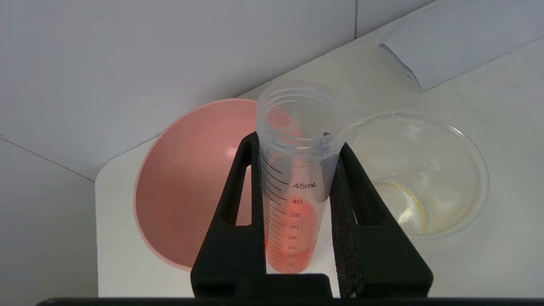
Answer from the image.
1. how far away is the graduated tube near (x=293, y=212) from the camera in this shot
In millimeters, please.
115mm from the camera.
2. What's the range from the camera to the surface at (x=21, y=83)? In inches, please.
Roughly 9.4in from the viewpoint.
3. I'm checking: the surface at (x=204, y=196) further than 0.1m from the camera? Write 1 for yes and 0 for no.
1
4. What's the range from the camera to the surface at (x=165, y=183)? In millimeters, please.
Somewhere near 261mm.
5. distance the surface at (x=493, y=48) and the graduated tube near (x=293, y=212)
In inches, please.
Estimated: 12.9in.
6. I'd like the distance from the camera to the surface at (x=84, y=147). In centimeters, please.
Around 32.1cm.
